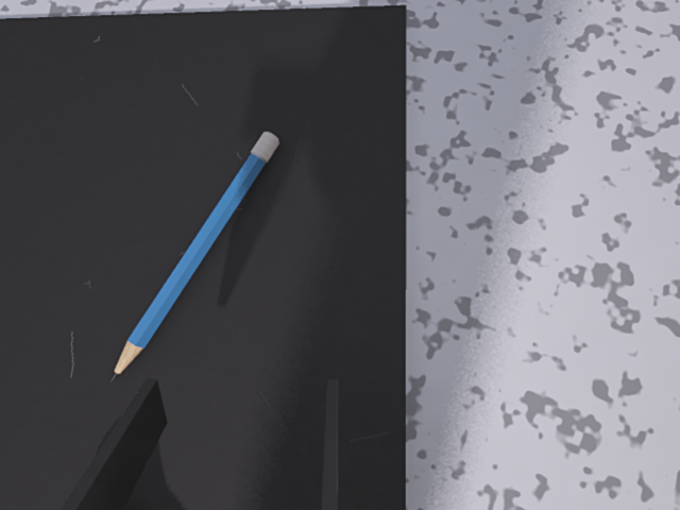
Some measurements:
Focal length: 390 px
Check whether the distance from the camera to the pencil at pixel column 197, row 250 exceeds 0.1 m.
Yes.
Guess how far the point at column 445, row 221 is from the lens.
0.179 m.
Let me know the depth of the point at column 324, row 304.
0.174 m.
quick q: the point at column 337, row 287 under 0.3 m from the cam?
Yes.
